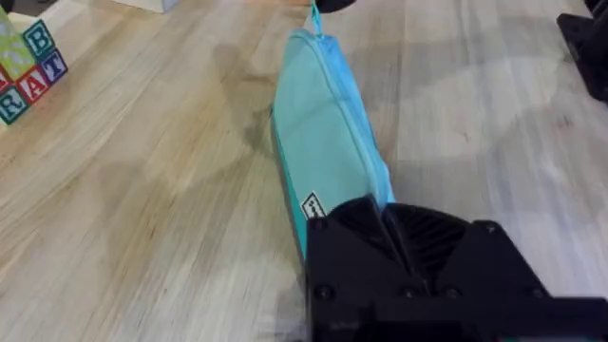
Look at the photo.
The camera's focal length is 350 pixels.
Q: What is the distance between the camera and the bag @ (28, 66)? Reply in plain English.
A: Measured from the camera, the bag @ (28, 66) is 0.329 metres away.
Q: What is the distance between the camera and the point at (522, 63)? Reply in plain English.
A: Measured from the camera, the point at (522, 63) is 0.471 metres away.
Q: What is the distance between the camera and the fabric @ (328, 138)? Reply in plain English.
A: Measured from the camera, the fabric @ (328, 138) is 0.230 metres away.
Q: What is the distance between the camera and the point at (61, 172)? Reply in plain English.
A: Measured from the camera, the point at (61, 172) is 0.301 metres away.
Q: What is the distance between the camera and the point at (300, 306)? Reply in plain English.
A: Measured from the camera, the point at (300, 306) is 0.255 metres away.
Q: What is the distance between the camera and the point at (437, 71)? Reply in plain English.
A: Measured from the camera, the point at (437, 71) is 0.441 metres away.
